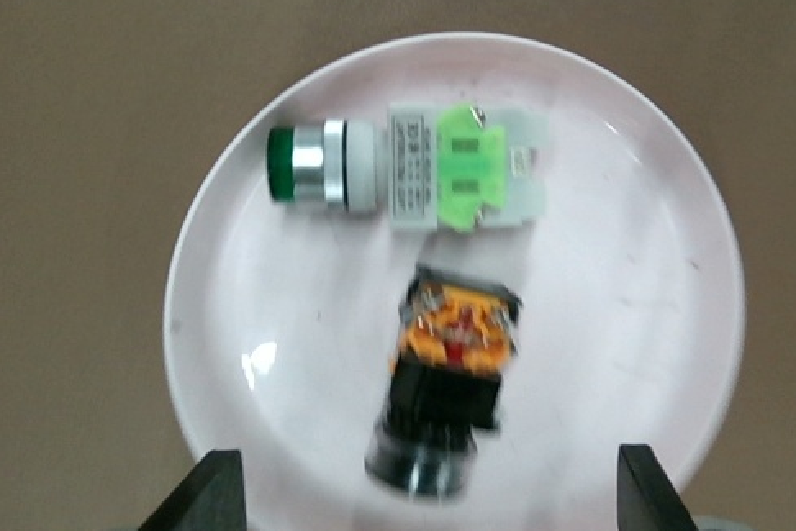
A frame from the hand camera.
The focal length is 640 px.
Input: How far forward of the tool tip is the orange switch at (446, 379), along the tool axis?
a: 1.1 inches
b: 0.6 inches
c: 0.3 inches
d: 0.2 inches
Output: a: 1.1 inches
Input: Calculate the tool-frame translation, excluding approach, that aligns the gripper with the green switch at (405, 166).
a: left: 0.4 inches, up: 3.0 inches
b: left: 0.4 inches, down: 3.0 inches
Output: a: left: 0.4 inches, up: 3.0 inches
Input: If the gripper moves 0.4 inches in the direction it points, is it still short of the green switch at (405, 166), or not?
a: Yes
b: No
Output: a: Yes
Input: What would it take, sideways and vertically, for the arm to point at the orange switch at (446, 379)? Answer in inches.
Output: Right: 0.1 inches, up: 0.5 inches.
